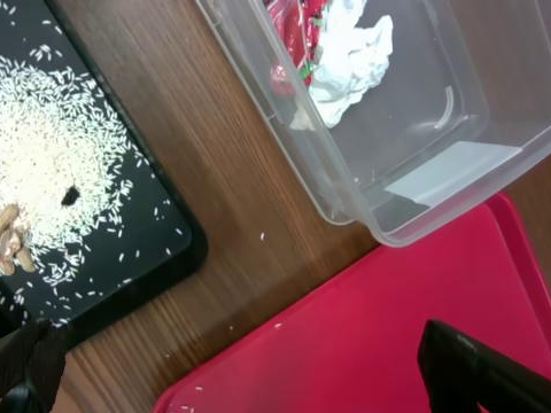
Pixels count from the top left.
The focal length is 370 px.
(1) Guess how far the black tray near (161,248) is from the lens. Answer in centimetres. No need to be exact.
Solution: 31 centimetres.
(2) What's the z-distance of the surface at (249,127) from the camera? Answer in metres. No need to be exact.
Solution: 0.31 metres.
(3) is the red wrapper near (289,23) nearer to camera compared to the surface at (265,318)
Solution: Yep.
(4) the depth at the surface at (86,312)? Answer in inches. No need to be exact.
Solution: 12 inches.
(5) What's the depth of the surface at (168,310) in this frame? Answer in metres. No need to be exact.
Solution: 0.32 metres.
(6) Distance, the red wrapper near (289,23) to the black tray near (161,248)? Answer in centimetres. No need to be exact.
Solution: 20 centimetres.
